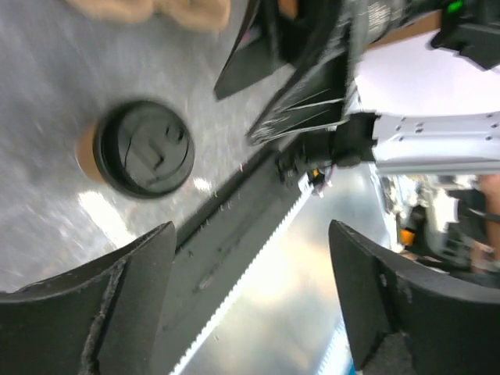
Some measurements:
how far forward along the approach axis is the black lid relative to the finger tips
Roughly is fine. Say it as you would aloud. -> Ten centimetres.
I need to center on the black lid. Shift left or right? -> Left.
